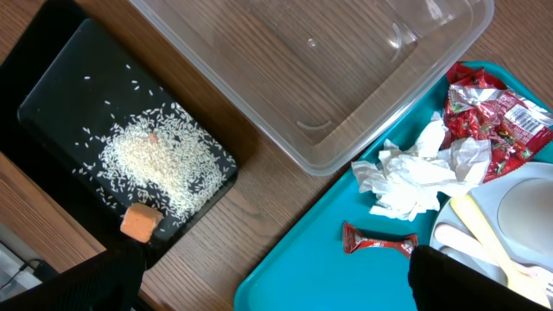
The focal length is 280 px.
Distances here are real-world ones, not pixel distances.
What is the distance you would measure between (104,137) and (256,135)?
18.7 cm

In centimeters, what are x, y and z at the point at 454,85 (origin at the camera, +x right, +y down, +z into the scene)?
(16.5, -6.7, 26.0)

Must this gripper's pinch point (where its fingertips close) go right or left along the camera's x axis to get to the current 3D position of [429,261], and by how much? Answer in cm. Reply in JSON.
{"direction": "right", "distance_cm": 4.7}

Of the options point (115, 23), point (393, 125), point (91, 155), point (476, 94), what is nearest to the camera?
point (476, 94)

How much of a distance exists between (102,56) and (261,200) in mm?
252

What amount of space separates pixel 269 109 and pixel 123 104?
0.173 meters

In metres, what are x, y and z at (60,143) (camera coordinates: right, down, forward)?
(-0.271, -0.016, 0.348)

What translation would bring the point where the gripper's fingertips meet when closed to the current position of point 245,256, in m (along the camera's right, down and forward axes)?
(-0.038, 0.092, 0.258)

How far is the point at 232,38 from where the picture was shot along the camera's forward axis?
31.2 cm

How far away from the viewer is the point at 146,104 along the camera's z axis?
0.329 meters

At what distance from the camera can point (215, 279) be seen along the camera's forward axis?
36.3 centimetres

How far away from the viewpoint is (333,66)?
30.6cm

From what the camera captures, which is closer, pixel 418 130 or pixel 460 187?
pixel 460 187

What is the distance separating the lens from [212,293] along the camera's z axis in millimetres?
366

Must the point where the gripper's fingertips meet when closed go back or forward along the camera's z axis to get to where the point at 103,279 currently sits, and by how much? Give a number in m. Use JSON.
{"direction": "back", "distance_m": 0.022}

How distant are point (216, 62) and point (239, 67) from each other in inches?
1.08

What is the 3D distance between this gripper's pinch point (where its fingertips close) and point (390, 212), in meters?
0.220

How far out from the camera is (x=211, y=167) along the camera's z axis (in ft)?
1.099

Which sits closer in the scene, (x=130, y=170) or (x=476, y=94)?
(x=476, y=94)

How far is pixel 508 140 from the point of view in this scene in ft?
0.876

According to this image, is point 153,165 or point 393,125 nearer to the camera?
point 393,125

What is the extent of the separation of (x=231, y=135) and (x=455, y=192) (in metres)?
0.242

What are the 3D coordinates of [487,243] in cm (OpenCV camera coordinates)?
(22.9, 9.4, 30.1)

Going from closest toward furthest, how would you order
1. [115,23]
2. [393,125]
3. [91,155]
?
[393,125] → [115,23] → [91,155]

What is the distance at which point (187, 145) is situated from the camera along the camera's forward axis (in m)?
0.333

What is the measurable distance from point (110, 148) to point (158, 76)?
0.352 ft

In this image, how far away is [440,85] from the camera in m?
0.291
